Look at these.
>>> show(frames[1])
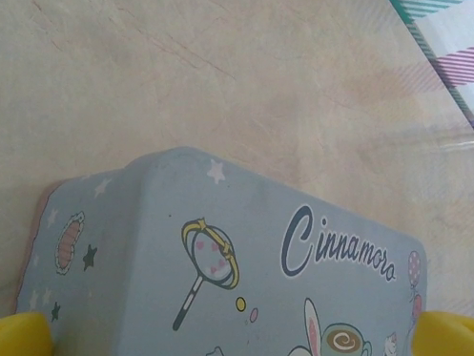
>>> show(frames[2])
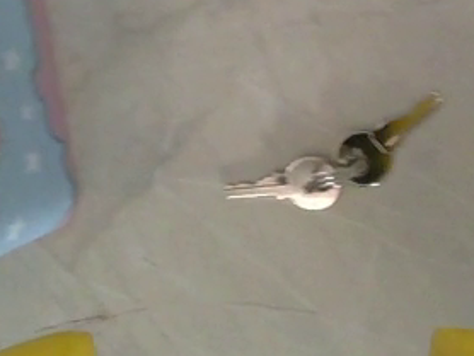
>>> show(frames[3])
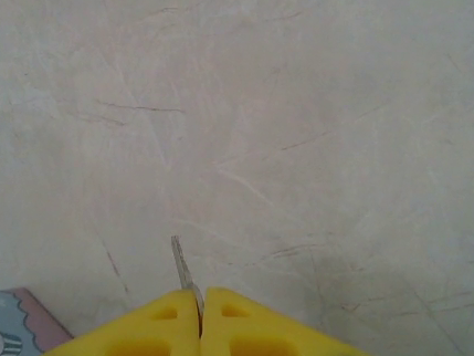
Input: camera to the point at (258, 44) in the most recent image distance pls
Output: 13.1 cm
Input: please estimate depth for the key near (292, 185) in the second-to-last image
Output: 17.2 cm
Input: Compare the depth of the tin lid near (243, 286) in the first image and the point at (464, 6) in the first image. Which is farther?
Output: The point at (464, 6) in the first image
